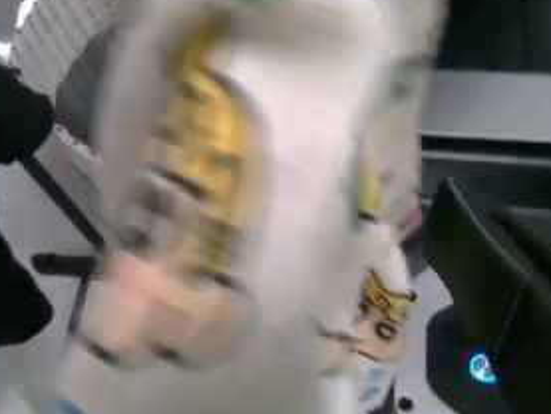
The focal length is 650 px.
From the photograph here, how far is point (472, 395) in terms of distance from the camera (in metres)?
0.36

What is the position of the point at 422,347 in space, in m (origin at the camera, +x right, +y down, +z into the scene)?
(0.077, 0.077, 0.376)

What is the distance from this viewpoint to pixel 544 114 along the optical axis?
432 millimetres

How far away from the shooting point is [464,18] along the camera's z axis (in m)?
0.51

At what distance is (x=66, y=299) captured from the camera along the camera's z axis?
119.9 cm

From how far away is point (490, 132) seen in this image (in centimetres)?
42.0

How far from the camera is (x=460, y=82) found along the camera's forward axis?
0.44 meters

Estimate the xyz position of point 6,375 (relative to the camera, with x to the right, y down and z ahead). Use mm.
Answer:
(-501, 318, 1134)

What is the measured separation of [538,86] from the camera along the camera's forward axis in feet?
1.46

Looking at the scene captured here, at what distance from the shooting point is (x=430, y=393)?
36.2 cm

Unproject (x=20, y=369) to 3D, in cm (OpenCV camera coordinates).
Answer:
(-47.7, 30.8, 114.4)

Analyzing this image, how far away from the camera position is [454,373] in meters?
0.37
